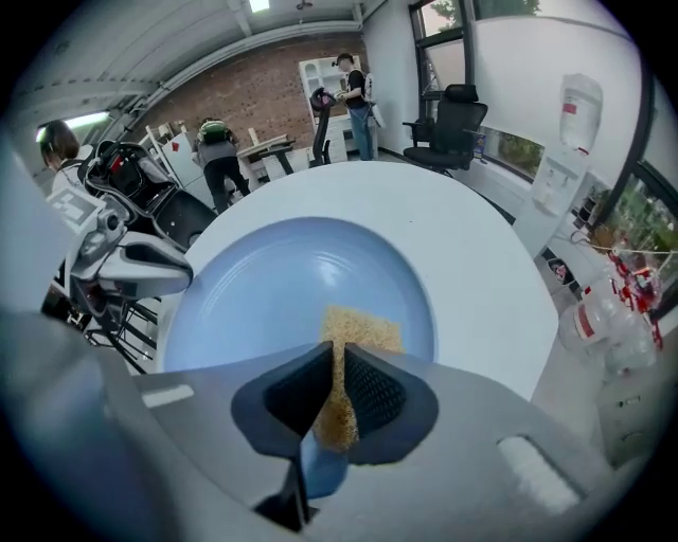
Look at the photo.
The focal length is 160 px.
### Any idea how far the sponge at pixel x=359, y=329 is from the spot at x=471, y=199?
about 30.2 centimeters

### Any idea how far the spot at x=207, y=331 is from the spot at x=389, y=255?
about 20.9 centimeters

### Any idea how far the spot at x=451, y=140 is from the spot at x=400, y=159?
about 132.1 centimeters

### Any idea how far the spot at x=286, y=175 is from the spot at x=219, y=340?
about 120.2 centimeters

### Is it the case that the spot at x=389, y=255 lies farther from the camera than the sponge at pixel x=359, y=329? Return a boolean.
true

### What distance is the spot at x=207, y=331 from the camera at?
about 14.3 centimeters

